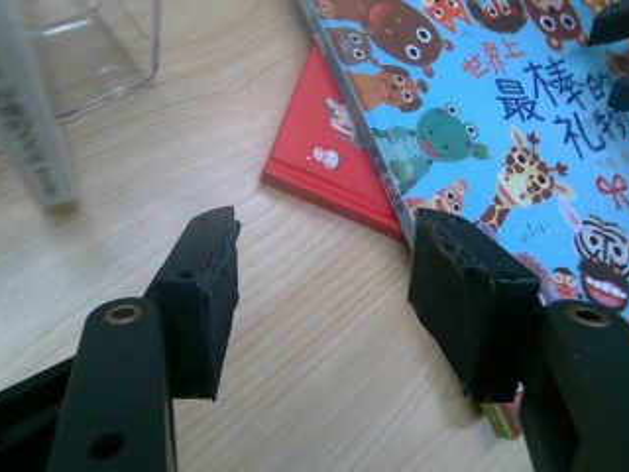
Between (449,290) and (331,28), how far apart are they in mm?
176

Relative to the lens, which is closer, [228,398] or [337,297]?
[228,398]

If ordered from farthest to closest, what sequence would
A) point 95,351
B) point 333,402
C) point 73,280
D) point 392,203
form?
point 392,203 > point 333,402 > point 73,280 > point 95,351

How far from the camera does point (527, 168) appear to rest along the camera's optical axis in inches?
9.20

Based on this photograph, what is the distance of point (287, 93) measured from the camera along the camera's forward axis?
223 mm

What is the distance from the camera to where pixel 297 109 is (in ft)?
0.684

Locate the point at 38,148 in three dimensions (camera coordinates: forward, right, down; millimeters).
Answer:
(125, -85, -27)

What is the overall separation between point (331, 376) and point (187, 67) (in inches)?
6.38

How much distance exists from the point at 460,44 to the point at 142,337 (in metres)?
0.247

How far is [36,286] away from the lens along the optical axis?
157 mm

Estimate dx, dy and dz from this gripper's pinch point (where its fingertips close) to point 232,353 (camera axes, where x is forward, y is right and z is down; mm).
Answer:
(62, -35, 46)

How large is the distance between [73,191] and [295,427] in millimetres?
130

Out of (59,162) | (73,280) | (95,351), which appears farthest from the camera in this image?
(73,280)

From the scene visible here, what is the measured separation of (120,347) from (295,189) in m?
0.145

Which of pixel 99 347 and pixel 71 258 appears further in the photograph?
pixel 71 258

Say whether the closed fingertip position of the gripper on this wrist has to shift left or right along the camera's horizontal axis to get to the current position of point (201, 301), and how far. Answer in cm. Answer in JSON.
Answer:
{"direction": "left", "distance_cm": 2.2}

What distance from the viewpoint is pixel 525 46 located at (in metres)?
0.265

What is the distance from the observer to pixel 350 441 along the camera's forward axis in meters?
0.180

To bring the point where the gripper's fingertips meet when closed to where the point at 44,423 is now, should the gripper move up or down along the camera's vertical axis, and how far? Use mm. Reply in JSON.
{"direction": "down", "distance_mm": 26}

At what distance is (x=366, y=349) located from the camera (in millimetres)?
194

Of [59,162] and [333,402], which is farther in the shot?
[333,402]

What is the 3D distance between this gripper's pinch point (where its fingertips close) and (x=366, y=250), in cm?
10.1

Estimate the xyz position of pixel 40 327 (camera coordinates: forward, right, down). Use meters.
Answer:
(0.153, -0.104, 0.035)

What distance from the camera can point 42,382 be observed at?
0.211ft

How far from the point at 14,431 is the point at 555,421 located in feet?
0.272

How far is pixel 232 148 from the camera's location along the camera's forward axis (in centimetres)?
20.3

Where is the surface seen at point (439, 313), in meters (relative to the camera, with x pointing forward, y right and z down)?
(0.093, 0.026, 0.017)
